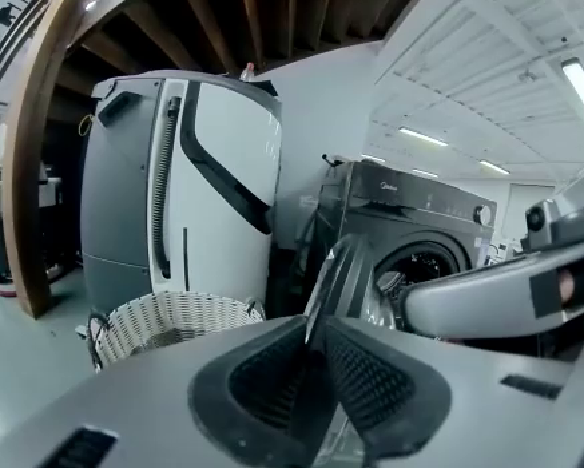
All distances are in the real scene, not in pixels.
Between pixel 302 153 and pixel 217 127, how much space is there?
4.550 feet

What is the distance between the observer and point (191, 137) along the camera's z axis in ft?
1.632

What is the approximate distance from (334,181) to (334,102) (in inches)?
60.00

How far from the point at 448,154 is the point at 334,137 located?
432.7cm

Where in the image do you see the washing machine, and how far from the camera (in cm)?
(417, 219), 50.1 cm

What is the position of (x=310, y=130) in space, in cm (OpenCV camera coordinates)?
(16.2, -96.8, 173.2)

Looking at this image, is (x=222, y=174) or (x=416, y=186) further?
(x=222, y=174)

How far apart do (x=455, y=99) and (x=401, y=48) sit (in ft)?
5.159

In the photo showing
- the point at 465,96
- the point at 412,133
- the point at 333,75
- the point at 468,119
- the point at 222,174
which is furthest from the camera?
the point at 412,133

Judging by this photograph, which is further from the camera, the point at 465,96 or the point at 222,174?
the point at 465,96

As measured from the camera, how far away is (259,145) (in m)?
0.579

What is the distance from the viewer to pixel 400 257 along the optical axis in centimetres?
53.9

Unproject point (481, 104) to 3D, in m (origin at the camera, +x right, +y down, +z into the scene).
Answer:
(2.805, -1.925, 1.893)

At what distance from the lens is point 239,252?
61.2 cm

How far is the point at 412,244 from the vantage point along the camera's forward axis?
52.7 cm

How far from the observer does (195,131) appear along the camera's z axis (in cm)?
49.7

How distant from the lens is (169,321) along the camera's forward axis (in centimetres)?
56.0

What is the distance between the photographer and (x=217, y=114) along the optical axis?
50.1 cm
